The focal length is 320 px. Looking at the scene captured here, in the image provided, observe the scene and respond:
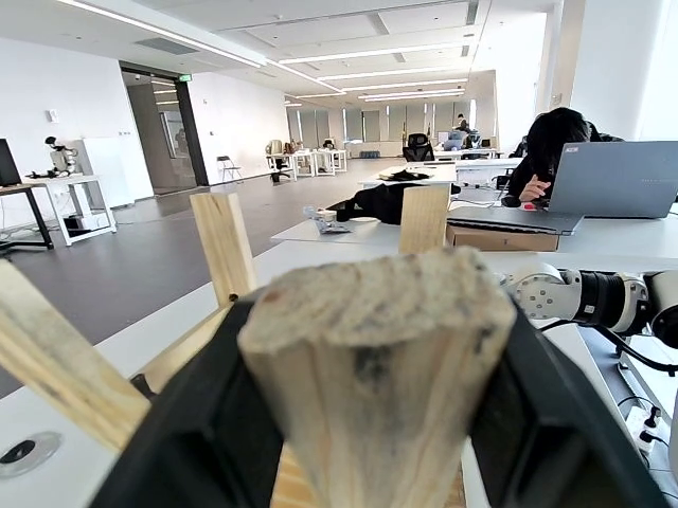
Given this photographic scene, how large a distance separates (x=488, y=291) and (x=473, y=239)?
0.83 meters

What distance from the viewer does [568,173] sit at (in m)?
0.94

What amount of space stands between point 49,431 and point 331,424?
0.46 meters

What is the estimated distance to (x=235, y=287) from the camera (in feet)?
1.11

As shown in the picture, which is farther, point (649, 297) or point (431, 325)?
point (649, 297)

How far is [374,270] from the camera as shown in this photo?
0.07 metres

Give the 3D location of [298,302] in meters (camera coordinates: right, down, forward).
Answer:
(-0.012, 0.007, 0.067)

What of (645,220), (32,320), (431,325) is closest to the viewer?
(431,325)

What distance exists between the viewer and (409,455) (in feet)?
0.24

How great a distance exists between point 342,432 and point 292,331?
0.03 m

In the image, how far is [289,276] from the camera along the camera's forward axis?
75mm

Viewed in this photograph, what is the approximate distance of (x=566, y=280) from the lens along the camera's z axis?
0.34 m

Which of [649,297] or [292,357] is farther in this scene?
[649,297]

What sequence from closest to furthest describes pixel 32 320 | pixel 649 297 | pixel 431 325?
1. pixel 431 325
2. pixel 32 320
3. pixel 649 297

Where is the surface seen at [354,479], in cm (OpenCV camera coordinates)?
(-0.1, 5.2, 8.0)

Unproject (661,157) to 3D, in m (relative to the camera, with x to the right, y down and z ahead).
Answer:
(0.835, -0.310, 0.868)

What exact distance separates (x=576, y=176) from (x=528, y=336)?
1.10 meters

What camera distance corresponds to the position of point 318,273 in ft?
0.24

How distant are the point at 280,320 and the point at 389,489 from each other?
55 millimetres

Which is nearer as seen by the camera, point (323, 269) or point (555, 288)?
point (323, 269)

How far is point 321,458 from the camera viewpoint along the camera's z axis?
0.08 meters

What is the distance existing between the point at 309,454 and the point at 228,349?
1.35 inches

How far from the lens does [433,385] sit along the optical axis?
2.47 inches
